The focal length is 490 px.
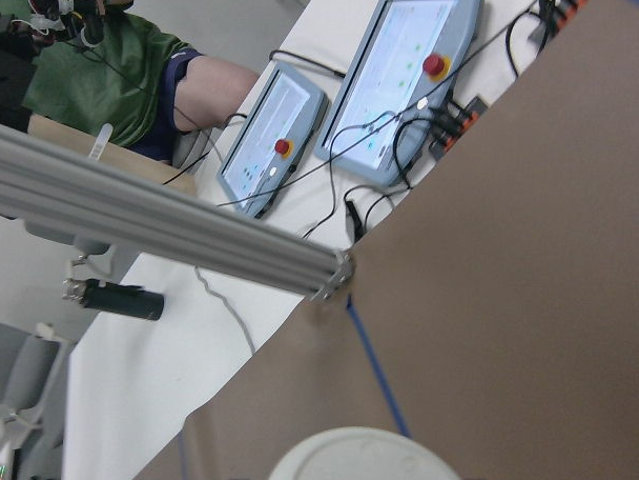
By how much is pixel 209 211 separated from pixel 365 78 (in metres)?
0.422

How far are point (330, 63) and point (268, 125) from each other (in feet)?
0.562

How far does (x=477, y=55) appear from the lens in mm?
679

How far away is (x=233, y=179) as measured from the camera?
0.953m

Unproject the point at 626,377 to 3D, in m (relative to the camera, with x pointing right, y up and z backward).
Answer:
(0.205, -0.092, -0.326)

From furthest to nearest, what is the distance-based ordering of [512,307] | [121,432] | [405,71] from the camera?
[121,432] > [405,71] > [512,307]

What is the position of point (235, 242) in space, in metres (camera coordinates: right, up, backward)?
(-0.085, -0.003, -0.494)

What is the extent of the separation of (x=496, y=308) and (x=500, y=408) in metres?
0.080

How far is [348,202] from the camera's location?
743 mm

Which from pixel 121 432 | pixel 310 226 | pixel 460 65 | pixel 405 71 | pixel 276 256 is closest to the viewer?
pixel 276 256

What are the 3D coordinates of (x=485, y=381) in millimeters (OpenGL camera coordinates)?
(134, -115, -396)

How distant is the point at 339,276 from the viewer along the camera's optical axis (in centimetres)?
54.8

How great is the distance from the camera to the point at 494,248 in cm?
42.7

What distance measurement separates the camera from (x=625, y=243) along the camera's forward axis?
351 millimetres

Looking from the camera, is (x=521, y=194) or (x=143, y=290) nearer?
(x=521, y=194)

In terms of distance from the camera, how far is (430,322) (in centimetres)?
45.3

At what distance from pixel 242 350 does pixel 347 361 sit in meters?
0.358

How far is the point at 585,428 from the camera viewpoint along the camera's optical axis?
13.12 inches

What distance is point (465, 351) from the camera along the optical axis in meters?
0.418

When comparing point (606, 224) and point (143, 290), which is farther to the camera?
point (143, 290)

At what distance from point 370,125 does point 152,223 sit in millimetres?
397

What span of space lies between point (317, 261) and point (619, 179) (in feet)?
0.946
